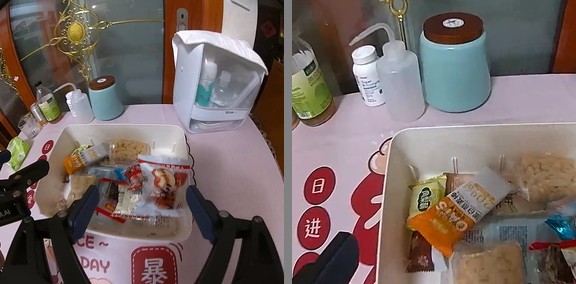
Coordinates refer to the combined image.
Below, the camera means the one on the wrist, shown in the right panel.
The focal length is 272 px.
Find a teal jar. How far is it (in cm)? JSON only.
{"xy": [455, 63], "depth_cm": 36.0}
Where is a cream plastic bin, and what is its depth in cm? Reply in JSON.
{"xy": [400, 142], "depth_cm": 30.0}
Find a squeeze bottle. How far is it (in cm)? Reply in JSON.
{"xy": [400, 80], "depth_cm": 36.6}
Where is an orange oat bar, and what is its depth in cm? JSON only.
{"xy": [453, 217], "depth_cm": 27.0}
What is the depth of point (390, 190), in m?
0.262
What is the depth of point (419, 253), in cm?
28.0
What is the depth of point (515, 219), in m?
0.293
